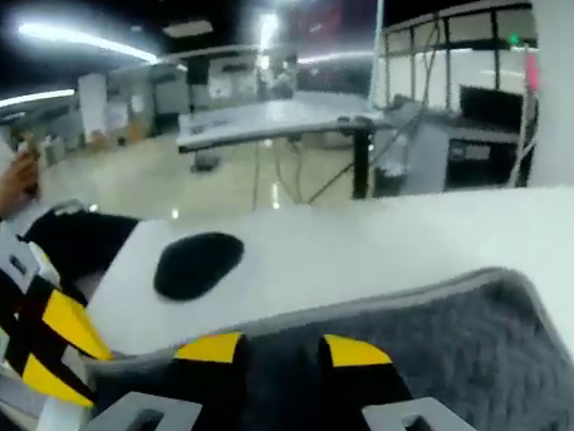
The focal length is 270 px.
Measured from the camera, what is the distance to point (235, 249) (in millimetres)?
260

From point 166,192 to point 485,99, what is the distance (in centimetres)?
385.4

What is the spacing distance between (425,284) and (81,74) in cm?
522.9

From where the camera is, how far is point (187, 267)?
220 mm

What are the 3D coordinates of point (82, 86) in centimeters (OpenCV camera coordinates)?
(-349.9, -224.6, 316.8)

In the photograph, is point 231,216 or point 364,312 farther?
point 231,216

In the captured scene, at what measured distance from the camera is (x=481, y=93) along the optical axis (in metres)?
2.348

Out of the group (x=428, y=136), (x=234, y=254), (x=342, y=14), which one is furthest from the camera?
(x=428, y=136)

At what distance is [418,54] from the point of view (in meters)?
3.384

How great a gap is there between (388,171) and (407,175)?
6.51 inches

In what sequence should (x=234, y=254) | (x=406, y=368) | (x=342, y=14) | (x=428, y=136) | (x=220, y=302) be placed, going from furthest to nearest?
(x=428, y=136), (x=342, y=14), (x=234, y=254), (x=220, y=302), (x=406, y=368)

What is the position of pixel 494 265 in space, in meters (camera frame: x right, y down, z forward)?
(0.227, 0.055, 0.223)

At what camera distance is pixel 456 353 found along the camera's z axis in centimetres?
13.5

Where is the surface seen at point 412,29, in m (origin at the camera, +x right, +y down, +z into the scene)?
(2.153, -3.118, 3.315)

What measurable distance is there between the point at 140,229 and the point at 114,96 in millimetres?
4721

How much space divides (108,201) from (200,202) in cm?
119.8

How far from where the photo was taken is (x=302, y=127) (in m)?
0.302

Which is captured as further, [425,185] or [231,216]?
[425,185]

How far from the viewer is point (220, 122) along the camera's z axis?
0.340 m

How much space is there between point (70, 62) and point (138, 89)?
148.9 centimetres

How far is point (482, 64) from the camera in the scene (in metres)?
2.347

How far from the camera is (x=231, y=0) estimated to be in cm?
306.1

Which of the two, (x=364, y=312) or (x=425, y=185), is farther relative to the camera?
(x=425, y=185)
